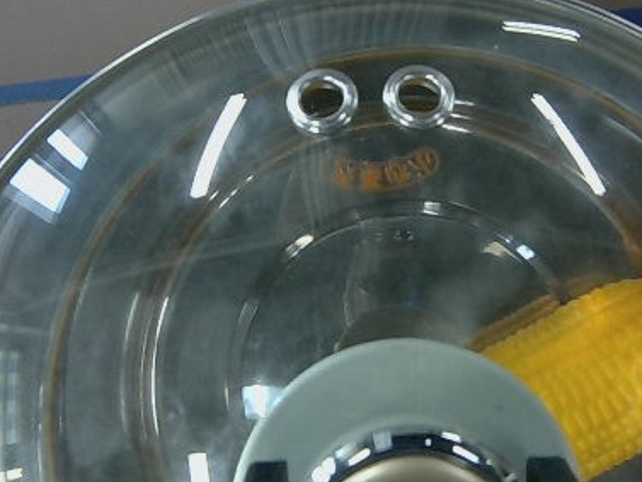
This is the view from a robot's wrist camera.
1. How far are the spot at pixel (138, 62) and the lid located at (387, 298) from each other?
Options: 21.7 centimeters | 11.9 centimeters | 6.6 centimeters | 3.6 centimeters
11.9 centimeters
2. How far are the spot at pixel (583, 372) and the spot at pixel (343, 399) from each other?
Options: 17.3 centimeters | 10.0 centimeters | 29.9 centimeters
10.0 centimeters
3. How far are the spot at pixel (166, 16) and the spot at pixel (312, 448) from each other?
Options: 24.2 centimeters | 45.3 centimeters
24.2 centimeters
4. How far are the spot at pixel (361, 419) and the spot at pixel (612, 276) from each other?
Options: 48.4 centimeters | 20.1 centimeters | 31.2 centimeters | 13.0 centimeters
13.0 centimeters
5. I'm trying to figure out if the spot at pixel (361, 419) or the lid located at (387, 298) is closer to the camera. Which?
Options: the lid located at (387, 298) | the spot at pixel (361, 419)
the spot at pixel (361, 419)
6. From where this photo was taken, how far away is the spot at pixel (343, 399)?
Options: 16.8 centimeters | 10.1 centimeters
16.8 centimeters
